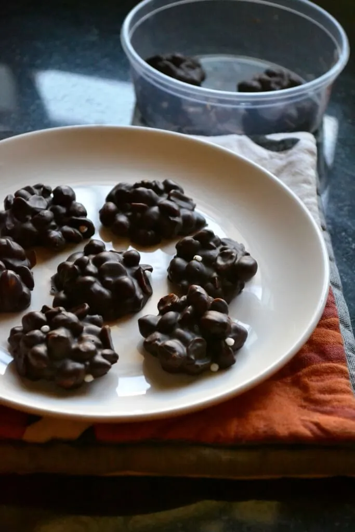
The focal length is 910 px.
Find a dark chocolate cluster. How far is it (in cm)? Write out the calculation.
Pixel: (63, 346)
Endpoints: (8, 342), (116, 353)
Size in pixels = sqrt((116 - 8)^2 + (353 - 342)^2) = 109 px
Real size: about 5.0 cm
Depth = focal length * real size / size in pixels = 910 * 5.0 / 109 = 41.7 cm
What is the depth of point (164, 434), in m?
0.41
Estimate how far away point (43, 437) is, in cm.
41.2
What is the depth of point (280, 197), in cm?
53.2
